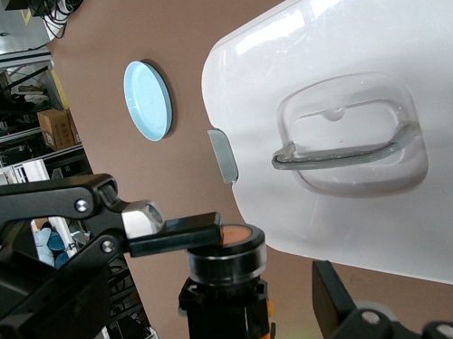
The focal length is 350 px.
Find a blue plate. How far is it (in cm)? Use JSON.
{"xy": [149, 102], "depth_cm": 80.9}
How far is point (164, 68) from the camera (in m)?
0.729
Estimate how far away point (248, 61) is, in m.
0.332
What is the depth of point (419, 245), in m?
0.264
